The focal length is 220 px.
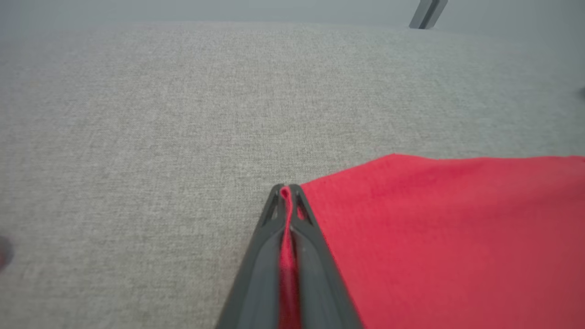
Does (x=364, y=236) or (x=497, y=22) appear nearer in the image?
(x=364, y=236)

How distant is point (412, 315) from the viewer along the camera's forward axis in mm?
83

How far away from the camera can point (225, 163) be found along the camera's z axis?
0.388 ft

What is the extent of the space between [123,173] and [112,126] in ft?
0.124

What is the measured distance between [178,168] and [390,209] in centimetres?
10.7

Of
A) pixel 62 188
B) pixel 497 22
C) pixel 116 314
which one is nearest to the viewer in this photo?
pixel 116 314

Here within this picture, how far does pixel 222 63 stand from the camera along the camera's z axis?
0.553ft

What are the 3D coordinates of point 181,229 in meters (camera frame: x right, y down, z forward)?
(-0.049, 0.024, 0.099)

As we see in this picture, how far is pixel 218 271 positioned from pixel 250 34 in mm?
201

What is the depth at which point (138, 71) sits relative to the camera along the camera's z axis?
0.521ft

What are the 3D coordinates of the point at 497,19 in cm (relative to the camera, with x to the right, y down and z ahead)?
(46.9, -35.8, 47.7)

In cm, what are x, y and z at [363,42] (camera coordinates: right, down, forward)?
(6.5, -12.2, 20.2)

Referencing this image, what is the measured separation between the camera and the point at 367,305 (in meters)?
0.083

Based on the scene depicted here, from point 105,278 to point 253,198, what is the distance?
0.222 ft

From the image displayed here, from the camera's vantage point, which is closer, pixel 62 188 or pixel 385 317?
pixel 385 317

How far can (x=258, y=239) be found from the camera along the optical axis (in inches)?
2.93

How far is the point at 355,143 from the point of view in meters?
0.131

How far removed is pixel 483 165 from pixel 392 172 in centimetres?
5.6

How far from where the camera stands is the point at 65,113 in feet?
0.439

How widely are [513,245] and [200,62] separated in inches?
8.72

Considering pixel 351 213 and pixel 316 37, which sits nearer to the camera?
pixel 351 213

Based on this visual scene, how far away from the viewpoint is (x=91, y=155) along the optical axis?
0.117 m

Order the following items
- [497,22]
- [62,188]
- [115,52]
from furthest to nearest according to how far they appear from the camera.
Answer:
[497,22], [115,52], [62,188]
